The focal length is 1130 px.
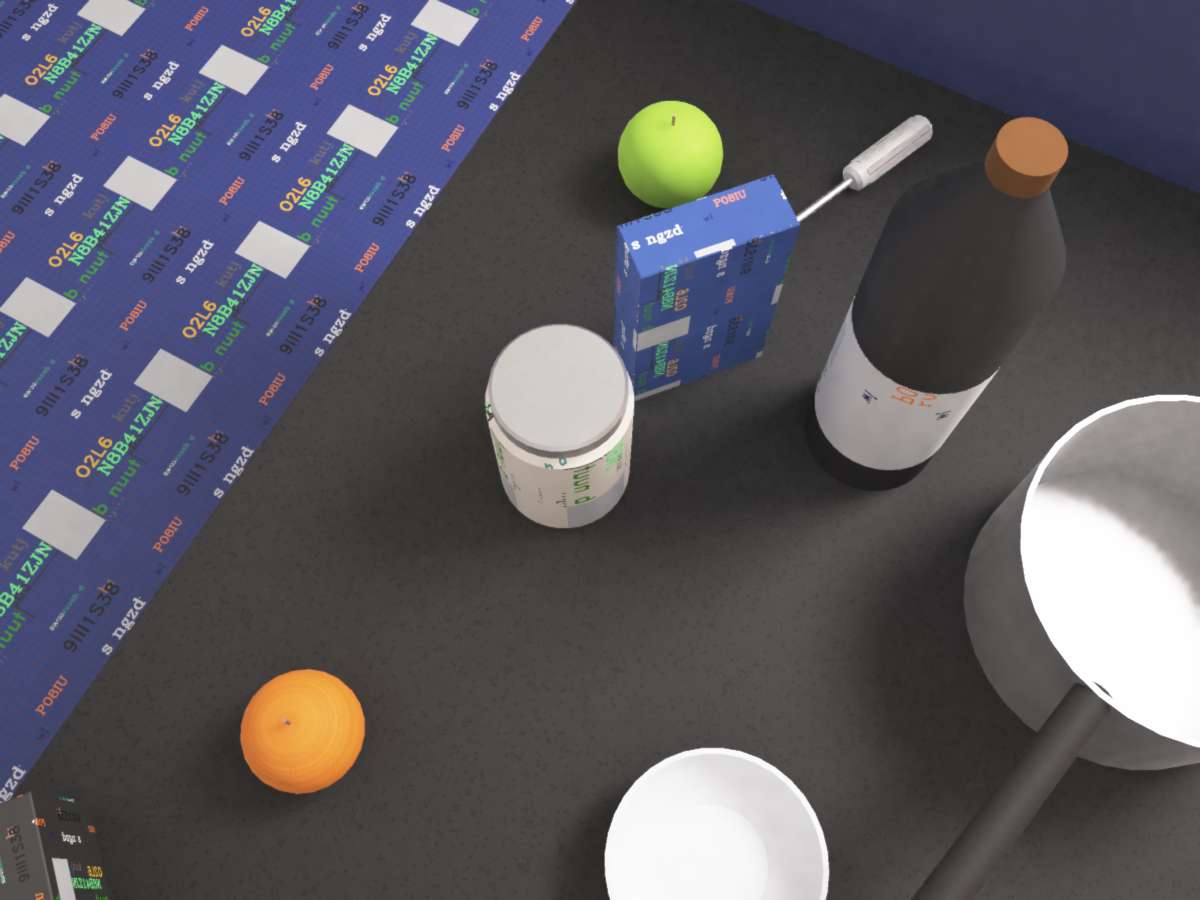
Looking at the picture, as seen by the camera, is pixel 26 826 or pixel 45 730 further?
pixel 45 730

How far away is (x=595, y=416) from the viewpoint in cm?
62.5

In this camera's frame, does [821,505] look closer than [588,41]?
Yes

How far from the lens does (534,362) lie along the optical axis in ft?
2.091

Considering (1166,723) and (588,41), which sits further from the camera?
(588,41)

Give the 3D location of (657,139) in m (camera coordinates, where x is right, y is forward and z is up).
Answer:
(0.039, 0.775, 0.212)

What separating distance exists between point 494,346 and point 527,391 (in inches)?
6.65

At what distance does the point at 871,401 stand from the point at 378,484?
0.325m

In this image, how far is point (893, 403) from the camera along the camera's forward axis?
2.068ft

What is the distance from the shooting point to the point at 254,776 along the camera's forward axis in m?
0.684

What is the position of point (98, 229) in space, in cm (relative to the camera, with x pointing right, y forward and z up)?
(-74.6, 168.7, 32.8)

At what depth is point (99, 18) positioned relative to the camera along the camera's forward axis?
183.4 cm

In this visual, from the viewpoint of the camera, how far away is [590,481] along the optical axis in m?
0.665

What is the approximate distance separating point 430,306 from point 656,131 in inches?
7.83

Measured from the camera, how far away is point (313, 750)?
0.632 meters

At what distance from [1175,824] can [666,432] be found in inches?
15.36

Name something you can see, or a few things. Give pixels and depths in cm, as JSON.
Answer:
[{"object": "bottle", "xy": [940, 309], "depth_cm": 53.6}, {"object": "box", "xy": [700, 284], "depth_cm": 65.5}]

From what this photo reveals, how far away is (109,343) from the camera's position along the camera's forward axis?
1617 millimetres
